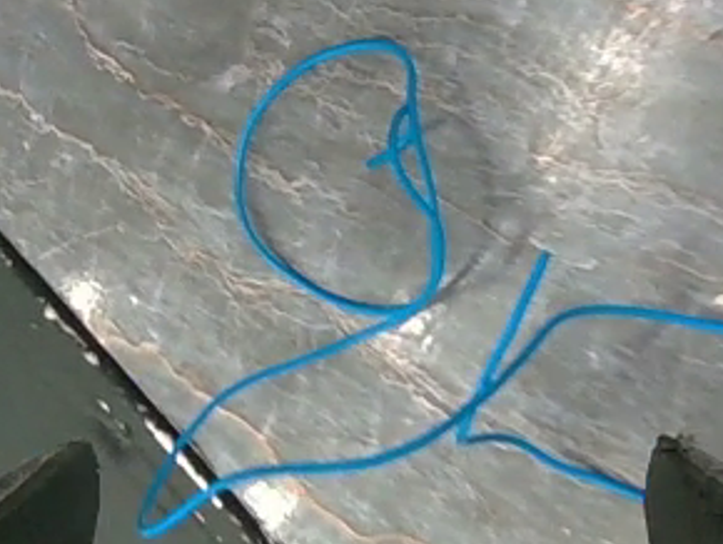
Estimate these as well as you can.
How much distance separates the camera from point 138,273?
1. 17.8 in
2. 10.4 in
2. 10.4 in
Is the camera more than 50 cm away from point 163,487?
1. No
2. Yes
1. No
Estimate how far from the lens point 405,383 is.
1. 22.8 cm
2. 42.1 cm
1. 22.8 cm
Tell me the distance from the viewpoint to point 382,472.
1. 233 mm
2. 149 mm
1. 233 mm
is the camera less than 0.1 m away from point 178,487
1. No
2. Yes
1. No
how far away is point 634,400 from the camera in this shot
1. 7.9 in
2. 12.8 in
1. 7.9 in
